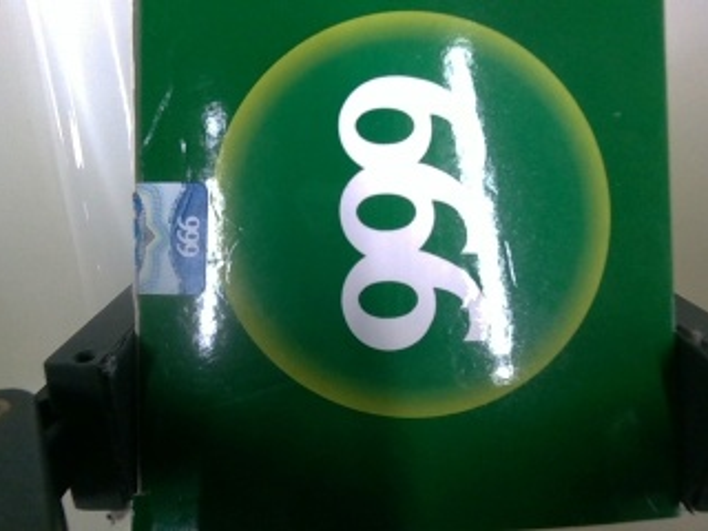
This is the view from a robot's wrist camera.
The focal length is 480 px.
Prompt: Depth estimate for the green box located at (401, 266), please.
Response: 2.3 inches

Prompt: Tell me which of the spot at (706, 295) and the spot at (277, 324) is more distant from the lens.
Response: The spot at (706, 295)

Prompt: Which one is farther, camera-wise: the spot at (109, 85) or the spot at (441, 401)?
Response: The spot at (109, 85)

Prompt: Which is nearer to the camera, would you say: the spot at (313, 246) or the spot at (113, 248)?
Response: The spot at (313, 246)

